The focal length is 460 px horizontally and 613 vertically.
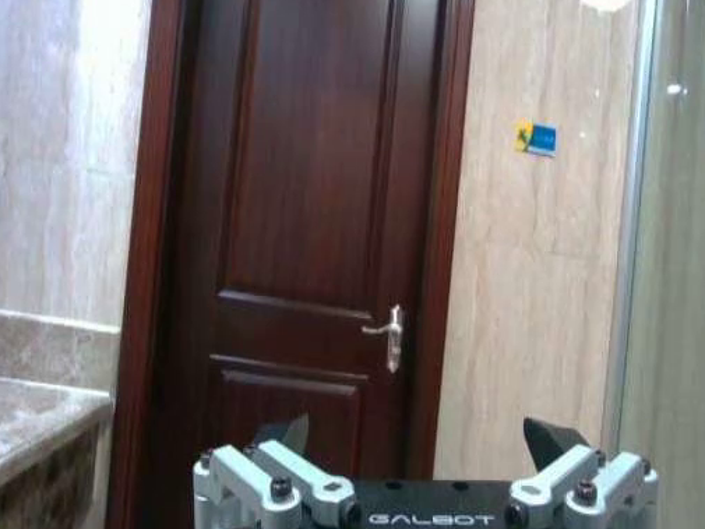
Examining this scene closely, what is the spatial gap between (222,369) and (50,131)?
616mm

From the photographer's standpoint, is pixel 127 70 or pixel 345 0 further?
pixel 345 0

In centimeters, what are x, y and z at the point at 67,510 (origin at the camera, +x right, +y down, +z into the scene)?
(-63.6, 41.4, 105.7)

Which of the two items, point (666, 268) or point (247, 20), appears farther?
point (247, 20)

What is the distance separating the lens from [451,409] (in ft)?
4.07

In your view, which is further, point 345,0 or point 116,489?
point 345,0

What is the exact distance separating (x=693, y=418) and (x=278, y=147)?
3.938 feet

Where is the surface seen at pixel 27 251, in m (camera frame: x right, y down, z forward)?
(-0.798, -0.022, 1.183)

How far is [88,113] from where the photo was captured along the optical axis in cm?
120.8

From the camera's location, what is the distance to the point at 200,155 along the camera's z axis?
1316 millimetres

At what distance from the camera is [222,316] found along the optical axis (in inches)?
51.27

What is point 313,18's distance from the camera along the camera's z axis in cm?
135.6

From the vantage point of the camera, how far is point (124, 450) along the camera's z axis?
116.5cm

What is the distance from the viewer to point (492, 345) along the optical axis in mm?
1255

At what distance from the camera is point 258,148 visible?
4.365ft

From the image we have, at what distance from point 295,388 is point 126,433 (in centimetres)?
42.6

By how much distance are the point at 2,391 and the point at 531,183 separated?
1378mm

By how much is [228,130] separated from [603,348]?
3.938 ft

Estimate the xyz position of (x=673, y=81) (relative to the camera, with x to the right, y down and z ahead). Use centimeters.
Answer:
(93.3, -40.0, 123.3)

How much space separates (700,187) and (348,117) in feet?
3.14

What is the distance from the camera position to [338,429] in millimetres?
1315
